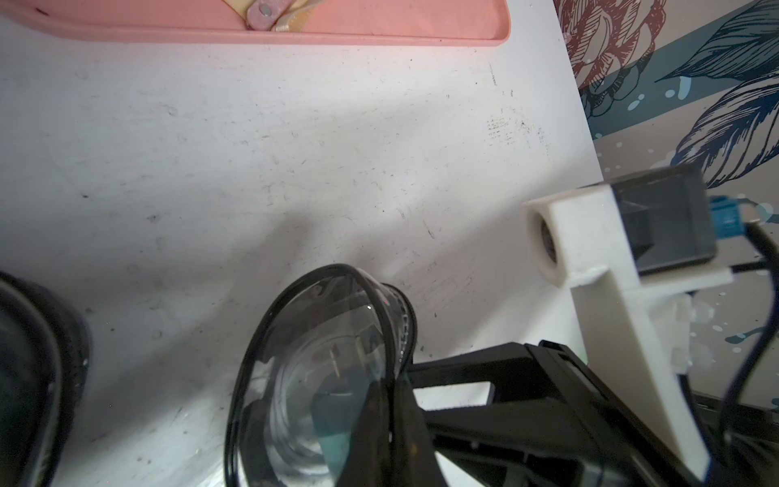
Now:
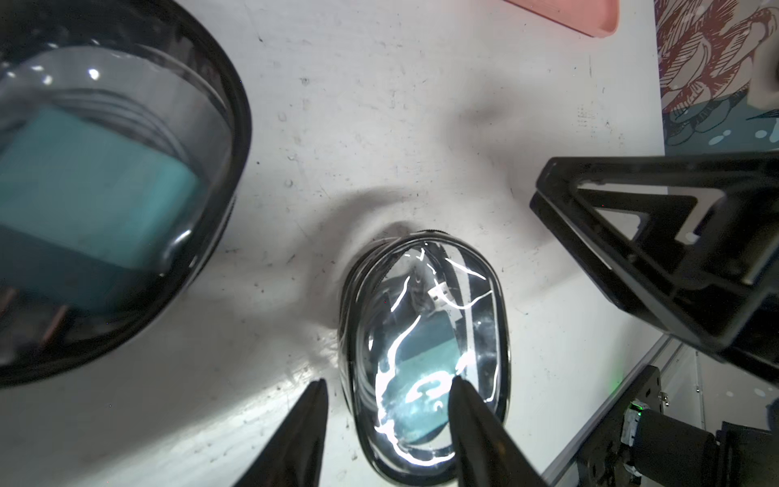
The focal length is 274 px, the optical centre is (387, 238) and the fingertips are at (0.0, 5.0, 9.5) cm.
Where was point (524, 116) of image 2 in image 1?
[429, 151]
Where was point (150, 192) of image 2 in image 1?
out of view
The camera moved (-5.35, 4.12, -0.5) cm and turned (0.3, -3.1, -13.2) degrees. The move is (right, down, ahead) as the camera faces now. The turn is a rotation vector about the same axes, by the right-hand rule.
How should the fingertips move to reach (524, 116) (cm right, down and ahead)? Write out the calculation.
Match in image 1: (429, 151)
Lens distortion: small
Corrected for the turn = (429, 151) rotated by (-0.3, 3.1, 13.2) degrees = (463, 165)
Shift in x = 463 − 524 = -61 px
Pixels from centre = 463 − 387 = 76 px
Depth = (focal length × move right − pixels from centre × move ahead) / shift = (274 × (-5.35) − 76 × (-0.5)) / (-61) = (-1465.9 − (-38)) / (-61) = -1427.9 / (-61) = 23.4 cm
Right of the camera ≈ 11.7 cm
Down from the camera ≈ -9.7 cm
From the fingertips = (right, down, depth) − fingertips = (11.7, -9.7, 23.4) − (0.0, 5.0, 9.5) = (11.7, -14.7, 13.9) cm
Would the fingertips close on that exact spot? no
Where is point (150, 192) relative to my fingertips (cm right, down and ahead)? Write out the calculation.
Match in image 1: out of view, so can't triangulate
Estimated depth ≈ 7.8 cm
Right of the camera = (x − centre x) × depth / focal length = (150 − 387) × 7.8 / 274 = -6.7 cm
Down from the camera = (y − centre y) × depth / focal length = (192 − 238) × 7.8 / 274 = -1.3 cm
From the fingertips = (right, down, depth) − fingertips = (-6.7, -1.3, 7.8) − (0.0, 5.0, 9.5) = (-6.7, -6.3, -1.7) cm
Would the fingertips close on that exact spot? no
